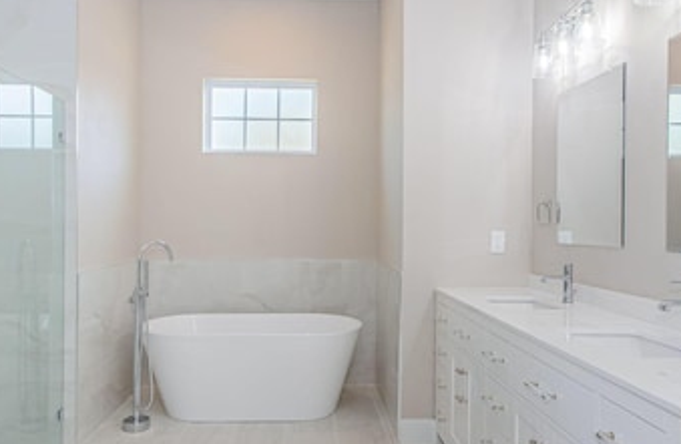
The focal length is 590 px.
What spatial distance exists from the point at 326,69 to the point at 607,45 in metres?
2.35

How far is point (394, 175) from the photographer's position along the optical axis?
351 cm

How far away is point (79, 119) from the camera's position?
10.5ft

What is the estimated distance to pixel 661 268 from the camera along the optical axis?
2113 millimetres

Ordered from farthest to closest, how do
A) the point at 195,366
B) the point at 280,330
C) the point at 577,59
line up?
1. the point at 280,330
2. the point at 195,366
3. the point at 577,59

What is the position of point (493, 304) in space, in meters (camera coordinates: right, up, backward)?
(0.67, -0.37, -2.62)

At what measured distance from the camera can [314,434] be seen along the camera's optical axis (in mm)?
3354

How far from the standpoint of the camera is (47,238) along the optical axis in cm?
307

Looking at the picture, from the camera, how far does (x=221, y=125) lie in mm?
4542

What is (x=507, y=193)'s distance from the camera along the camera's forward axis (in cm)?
326

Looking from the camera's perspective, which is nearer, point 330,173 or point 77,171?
point 77,171

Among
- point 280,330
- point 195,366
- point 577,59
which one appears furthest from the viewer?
point 280,330

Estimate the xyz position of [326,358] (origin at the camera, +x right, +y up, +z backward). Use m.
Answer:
(-0.09, -0.83, -3.56)

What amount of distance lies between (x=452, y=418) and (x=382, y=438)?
64cm

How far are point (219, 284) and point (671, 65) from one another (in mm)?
3264

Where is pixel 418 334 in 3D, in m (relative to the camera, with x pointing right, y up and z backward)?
(0.43, -0.62, -3.24)

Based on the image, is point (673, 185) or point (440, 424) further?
point (440, 424)

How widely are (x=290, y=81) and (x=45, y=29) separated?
1810 millimetres

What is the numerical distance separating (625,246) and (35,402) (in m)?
2.87

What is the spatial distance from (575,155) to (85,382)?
2.83m

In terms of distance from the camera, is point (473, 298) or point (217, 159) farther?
point (217, 159)

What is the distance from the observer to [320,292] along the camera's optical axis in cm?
446

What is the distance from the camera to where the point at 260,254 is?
4456mm
